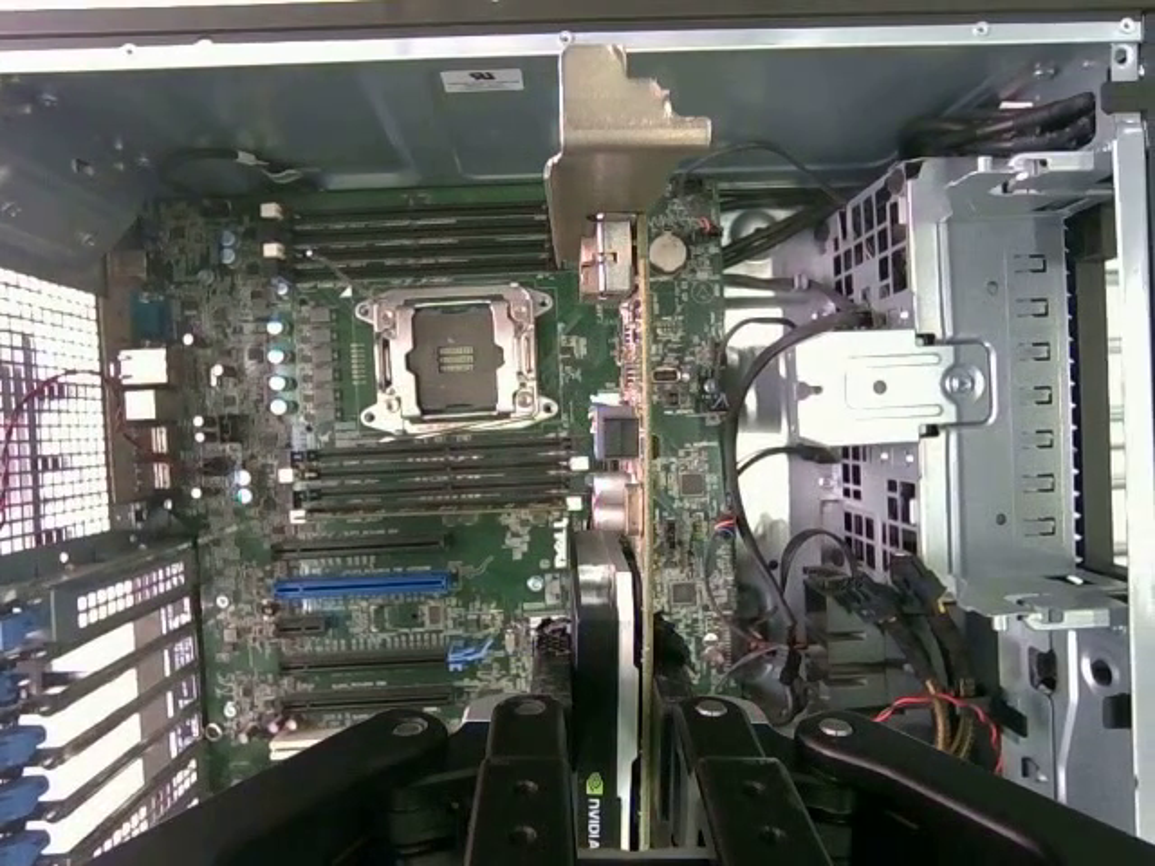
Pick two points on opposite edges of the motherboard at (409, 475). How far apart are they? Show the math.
True span ≈ 28.4 cm
Opposite edges: (179, 497), (716, 447)
Span in the image = √((716 - 179)² + (497 - 447)²) = 539 px
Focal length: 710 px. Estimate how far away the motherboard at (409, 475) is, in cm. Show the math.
Depth = focal length × true span / span in the image = 710 × 28.4 / 539 = 37.4 cm
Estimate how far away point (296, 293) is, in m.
0.371
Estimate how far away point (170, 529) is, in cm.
36.6
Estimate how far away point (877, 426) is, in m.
0.303
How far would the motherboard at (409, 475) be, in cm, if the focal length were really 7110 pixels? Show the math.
Depth = focal length × true span / span in the image = 7110 × 28.4 / 539 = 374.6 cm
